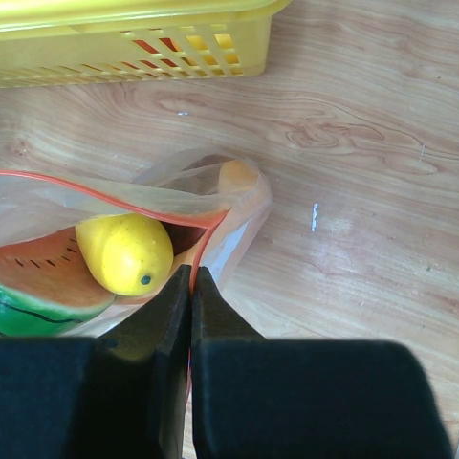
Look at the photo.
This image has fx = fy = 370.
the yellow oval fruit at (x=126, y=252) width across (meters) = 0.067
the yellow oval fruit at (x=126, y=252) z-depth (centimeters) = 25.0
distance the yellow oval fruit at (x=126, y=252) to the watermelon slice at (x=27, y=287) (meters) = 0.067
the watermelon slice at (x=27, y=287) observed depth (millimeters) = 239
